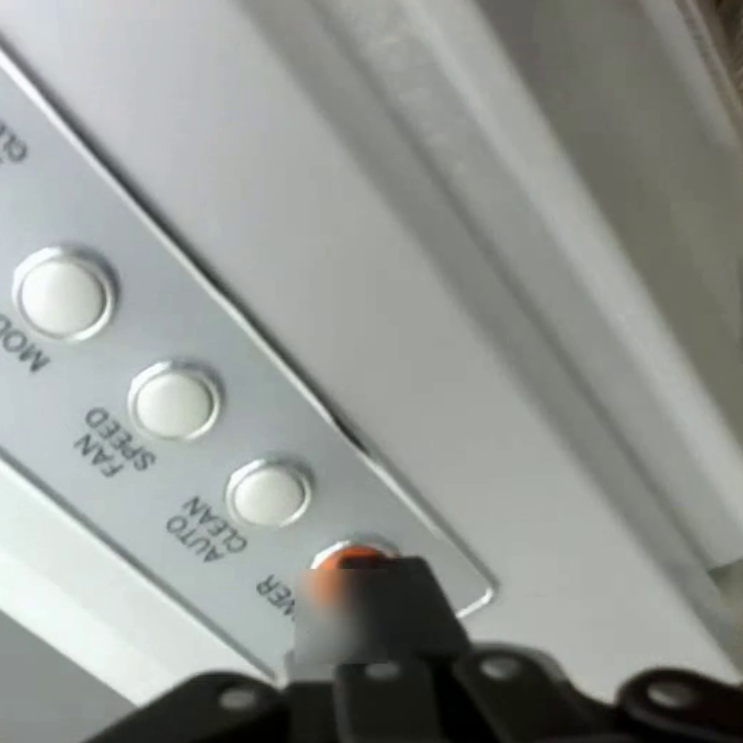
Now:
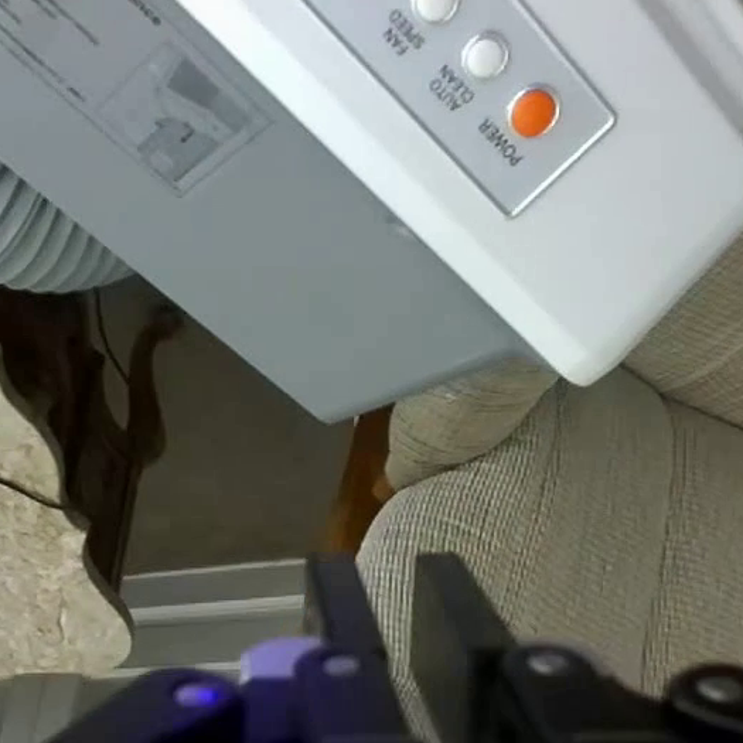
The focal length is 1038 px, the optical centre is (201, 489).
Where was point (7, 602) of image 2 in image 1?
out of view
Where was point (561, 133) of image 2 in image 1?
hidden
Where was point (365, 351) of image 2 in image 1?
hidden
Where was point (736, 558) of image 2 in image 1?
out of view
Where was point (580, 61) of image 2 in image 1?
[447, 510]
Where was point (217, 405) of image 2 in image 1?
hidden
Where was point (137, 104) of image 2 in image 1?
out of view
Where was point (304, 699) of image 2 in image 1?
on the gripper
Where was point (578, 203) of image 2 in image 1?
hidden
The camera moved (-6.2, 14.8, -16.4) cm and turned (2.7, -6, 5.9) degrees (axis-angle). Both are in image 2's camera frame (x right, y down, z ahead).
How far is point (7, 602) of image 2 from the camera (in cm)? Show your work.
Same point in image 1: out of view, so can't triangulate
Depth by eye ≈ 94.9 cm
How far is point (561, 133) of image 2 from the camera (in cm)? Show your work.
Same point in image 1: hidden, so can't triangulate
Depth by eye ≈ 35.6 cm
